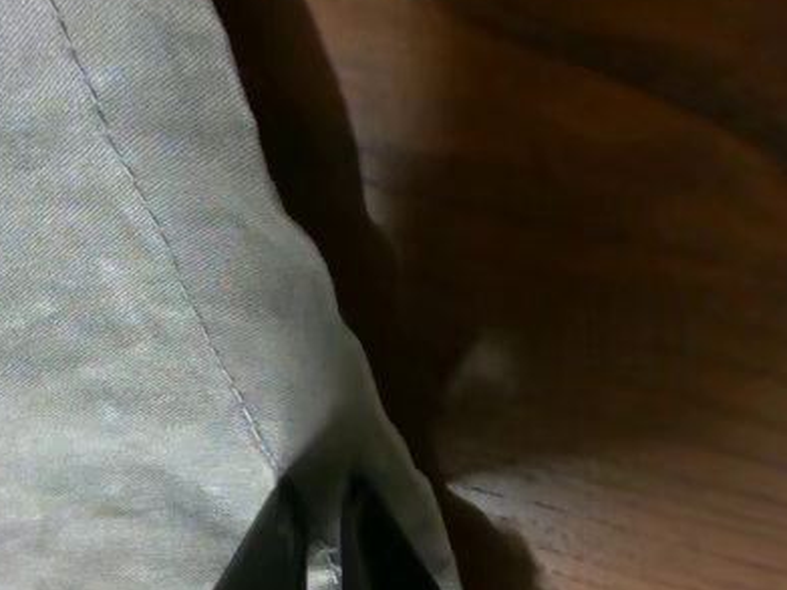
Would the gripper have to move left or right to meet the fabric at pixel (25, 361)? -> Left, as far as I can tell.
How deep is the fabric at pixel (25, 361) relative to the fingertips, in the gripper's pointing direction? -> Close to 12 millimetres.
